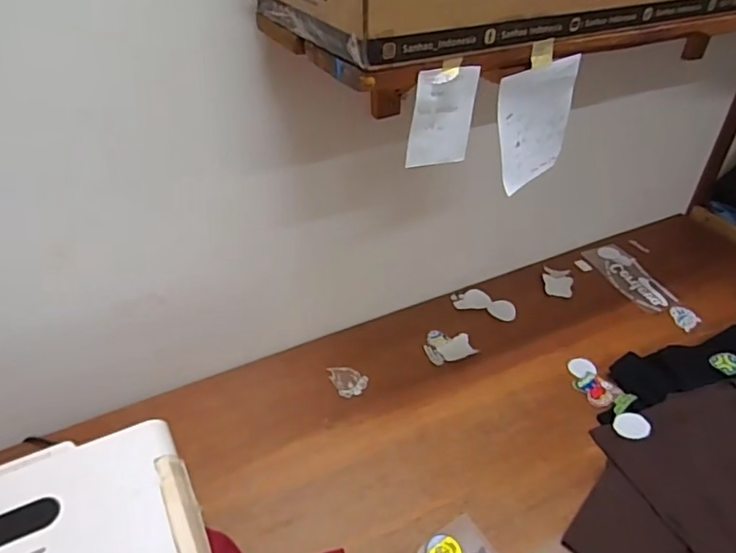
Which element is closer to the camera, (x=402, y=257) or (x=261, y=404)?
(x=261, y=404)

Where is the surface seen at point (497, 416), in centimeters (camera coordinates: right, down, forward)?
(23.8, 25.9, 102.6)

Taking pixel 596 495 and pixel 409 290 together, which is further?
pixel 409 290

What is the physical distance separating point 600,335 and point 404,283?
1.466ft

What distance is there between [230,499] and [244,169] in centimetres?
55.7

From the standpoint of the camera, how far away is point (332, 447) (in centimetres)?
96.7

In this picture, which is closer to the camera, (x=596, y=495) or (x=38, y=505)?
(x=38, y=505)

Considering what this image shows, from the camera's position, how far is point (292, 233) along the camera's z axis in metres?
1.10

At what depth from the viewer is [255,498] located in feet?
2.95

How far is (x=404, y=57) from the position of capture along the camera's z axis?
53.5 centimetres

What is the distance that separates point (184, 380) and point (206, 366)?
52 mm

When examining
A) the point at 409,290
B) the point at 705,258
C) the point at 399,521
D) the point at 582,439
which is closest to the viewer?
the point at 399,521

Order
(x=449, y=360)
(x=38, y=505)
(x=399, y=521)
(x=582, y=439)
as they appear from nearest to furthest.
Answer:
(x=38, y=505)
(x=399, y=521)
(x=582, y=439)
(x=449, y=360)

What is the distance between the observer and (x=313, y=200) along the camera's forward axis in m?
1.08

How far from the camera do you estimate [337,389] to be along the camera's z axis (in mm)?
1071

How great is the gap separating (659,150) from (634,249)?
0.33 metres

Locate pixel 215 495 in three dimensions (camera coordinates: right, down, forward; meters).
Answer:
(-0.246, 0.354, 0.897)

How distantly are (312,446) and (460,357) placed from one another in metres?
0.36

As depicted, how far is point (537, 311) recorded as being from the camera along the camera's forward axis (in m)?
1.26

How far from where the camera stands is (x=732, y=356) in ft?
3.63

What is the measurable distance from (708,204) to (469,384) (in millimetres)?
992

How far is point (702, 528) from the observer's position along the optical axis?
0.86 m

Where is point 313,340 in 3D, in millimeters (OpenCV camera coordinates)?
(-121, 142, 1225)
